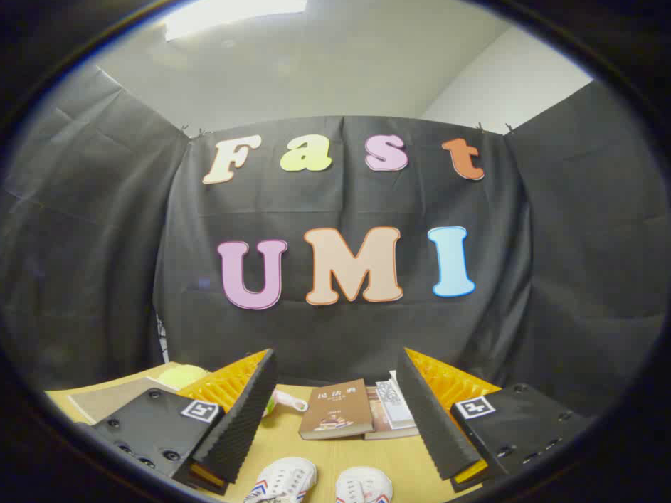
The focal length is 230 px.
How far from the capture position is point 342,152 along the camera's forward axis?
0.976 metres

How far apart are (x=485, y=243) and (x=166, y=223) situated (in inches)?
56.99

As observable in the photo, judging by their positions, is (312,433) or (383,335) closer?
(312,433)

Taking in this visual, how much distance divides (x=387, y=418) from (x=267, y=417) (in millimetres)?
312

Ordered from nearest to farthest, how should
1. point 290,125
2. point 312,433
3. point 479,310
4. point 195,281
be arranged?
point 312,433
point 479,310
point 195,281
point 290,125

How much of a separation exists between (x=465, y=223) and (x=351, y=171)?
0.549 meters

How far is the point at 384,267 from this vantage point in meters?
0.863

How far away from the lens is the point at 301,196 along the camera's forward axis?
94.8cm

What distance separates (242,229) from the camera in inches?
36.77

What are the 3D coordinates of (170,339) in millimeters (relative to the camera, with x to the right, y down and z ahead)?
(-758, 446, 794)

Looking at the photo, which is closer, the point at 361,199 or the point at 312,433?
the point at 312,433

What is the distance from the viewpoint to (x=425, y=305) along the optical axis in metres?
0.811

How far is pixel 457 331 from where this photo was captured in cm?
75.3

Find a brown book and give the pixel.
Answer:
[337, 410]

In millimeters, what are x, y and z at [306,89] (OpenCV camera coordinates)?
(-282, -1745, 1657)

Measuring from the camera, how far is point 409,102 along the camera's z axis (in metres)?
1.908

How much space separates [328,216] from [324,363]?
2.211 feet

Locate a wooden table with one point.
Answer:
[324,456]

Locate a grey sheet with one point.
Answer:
(111,399)

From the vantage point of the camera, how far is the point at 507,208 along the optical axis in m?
0.817
